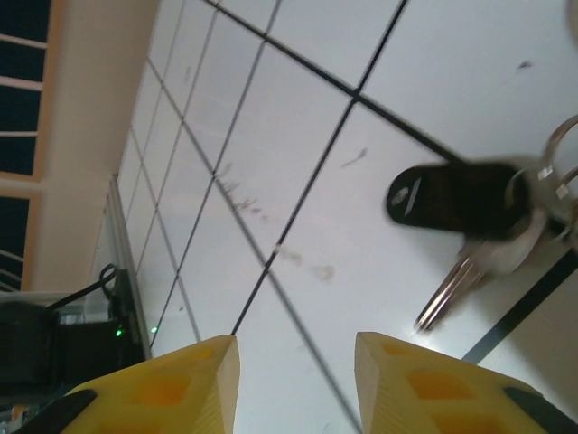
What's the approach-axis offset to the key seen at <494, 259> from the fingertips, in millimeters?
16
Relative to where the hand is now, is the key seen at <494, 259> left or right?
right
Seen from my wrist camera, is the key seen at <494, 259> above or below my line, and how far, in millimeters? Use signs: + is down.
-18
